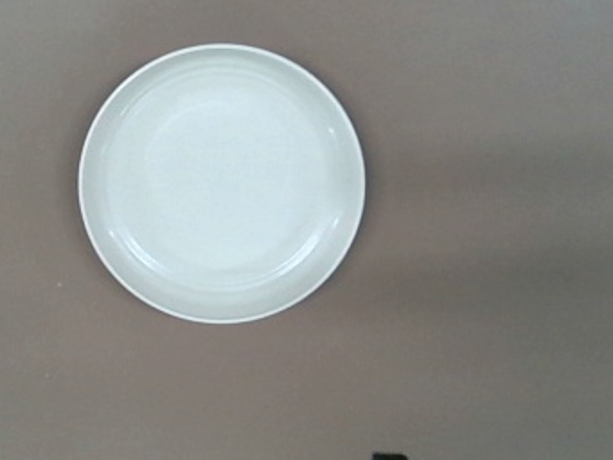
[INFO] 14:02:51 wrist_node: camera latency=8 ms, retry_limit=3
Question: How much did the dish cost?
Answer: I can't tell that from the photo.

Question: Is the point at (324, 205) in excess of 1000 mm from the lens?
Answer: no

Question: What depth does the camera see the beige plate seen at (223, 184) at? Measure in mm.
Answer: about 497 mm

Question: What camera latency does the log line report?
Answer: The log reports a camera latency of 8 ms.

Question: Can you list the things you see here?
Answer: A pale round plate, a brown-grey surface and a small black object at the bottom edge.

Question: How far is the point at (441, 453) to the beige plate seen at (223, 184)? Measure in mm.
Answer: about 281 mm

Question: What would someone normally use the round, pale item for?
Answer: It is normally used for serving or eating food.

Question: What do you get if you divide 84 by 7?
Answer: 84 divided by 7 is 12.

